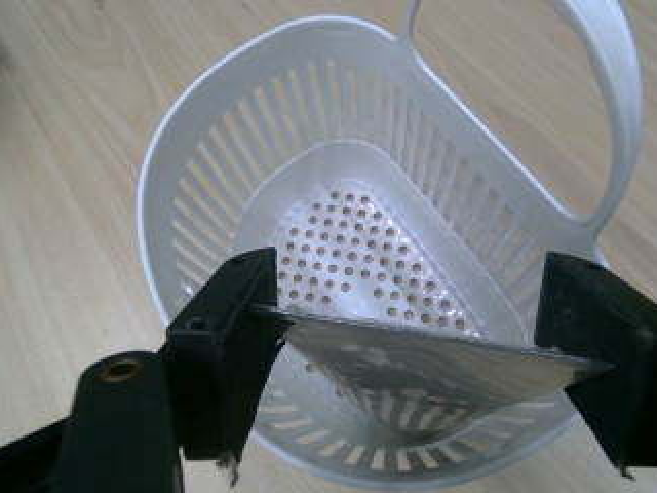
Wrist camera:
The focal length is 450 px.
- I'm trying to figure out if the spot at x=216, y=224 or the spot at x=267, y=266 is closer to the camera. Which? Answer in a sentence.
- The spot at x=267, y=266 is closer.
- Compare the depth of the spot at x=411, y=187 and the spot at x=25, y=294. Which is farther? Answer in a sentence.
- That would be the spot at x=25, y=294.
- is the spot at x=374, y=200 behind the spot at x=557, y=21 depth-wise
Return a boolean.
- false
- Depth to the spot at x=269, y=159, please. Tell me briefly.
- Roughly 21.5 centimetres.
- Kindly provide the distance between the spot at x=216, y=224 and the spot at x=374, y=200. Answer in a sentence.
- That's roughly 8.9 centimetres.
